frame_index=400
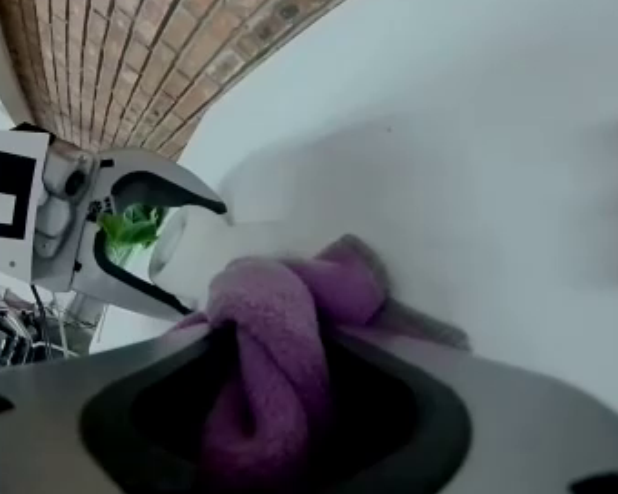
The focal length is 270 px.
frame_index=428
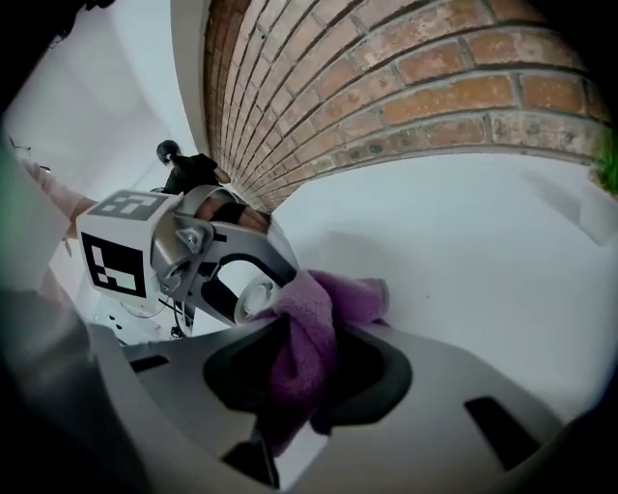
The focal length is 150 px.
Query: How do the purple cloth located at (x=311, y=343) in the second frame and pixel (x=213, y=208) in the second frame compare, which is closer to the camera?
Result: purple cloth located at (x=311, y=343) in the second frame
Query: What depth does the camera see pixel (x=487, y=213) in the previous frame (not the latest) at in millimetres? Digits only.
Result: 89
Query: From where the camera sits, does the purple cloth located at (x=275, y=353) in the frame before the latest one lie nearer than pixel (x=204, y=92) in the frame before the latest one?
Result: Yep
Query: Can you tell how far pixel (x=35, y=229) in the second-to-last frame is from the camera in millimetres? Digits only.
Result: 129
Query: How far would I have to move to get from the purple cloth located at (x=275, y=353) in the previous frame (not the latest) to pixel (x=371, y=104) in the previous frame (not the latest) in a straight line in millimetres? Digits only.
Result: 153
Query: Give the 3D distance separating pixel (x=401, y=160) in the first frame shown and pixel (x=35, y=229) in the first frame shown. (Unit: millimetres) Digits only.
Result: 224
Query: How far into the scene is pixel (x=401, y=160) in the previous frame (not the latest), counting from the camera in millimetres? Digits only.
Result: 127
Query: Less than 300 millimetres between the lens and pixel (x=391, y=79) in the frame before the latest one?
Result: Yep
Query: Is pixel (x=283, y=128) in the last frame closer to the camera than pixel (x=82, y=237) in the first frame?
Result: Nope
